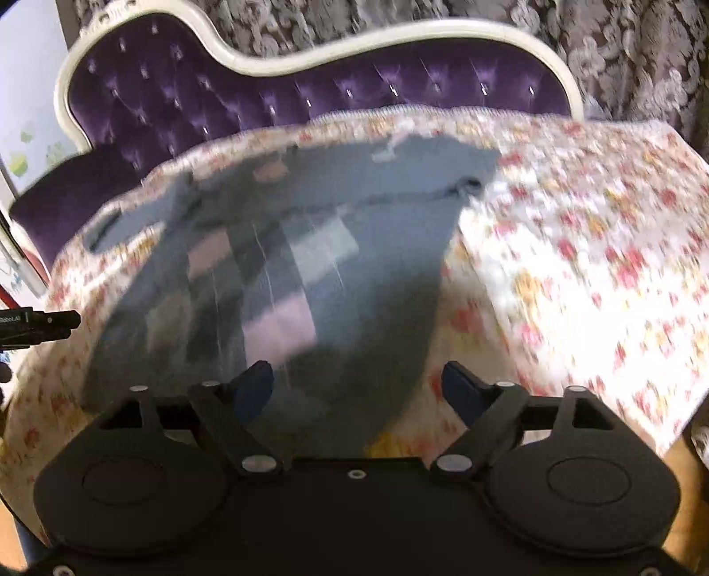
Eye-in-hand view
> i need the depth for point (254, 179)
It's 44.1 centimeters away.
> I want to know how far point (116, 137) is from the camera.
60.9 centimeters from the camera.
> From where this photo was taken, how far away is point (197, 332)?
Approximately 24.8 centimeters.
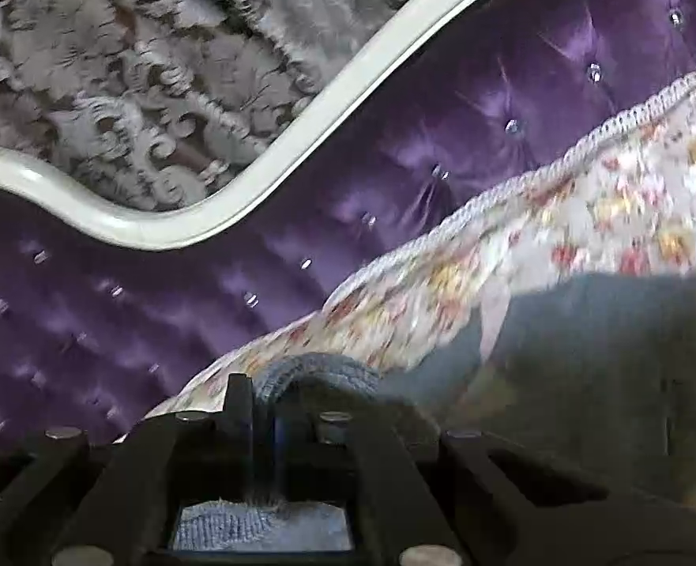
> i need the depth for point (506, 384)
It's 35.3 centimeters away.
> I want to know how far point (226, 481) is from the camera.
9.8 centimeters from the camera.
> From where this photo was taken, how far away is point (219, 75)?
Approximately 60.2 centimeters.
